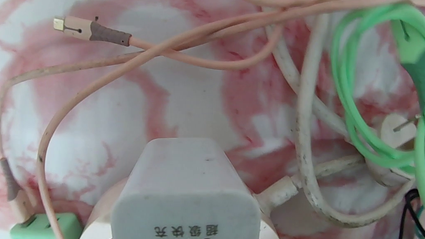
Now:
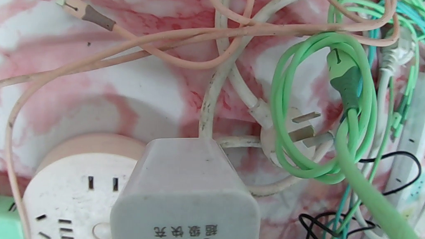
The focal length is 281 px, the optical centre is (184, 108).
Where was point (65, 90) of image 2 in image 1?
[78, 76]
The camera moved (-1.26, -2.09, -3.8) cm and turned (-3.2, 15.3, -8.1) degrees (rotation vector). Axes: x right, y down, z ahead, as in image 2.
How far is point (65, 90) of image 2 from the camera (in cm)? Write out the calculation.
In image 1: (78, 76)
Lens distortion: too large to triangulate
Depth ≈ 14.5 cm
